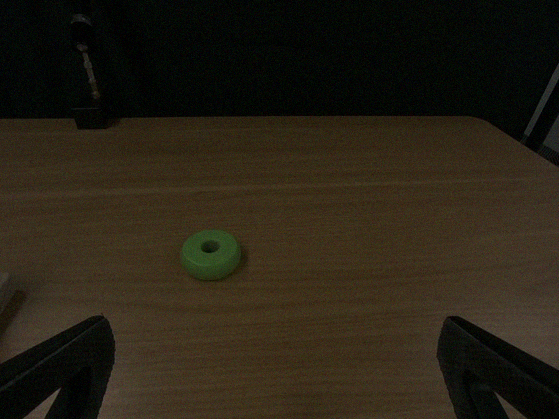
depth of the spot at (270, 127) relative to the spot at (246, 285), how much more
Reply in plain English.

Behind the spot at (246, 285), at a greater camera distance, sits the spot at (270, 127), by 0.269 meters.

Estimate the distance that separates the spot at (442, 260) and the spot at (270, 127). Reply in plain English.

The estimated distance from the spot at (270, 127) to the spot at (442, 260) is 0.347 meters.

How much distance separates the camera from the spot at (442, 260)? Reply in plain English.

In camera coordinates, the spot at (442, 260) has a depth of 0.325 meters.

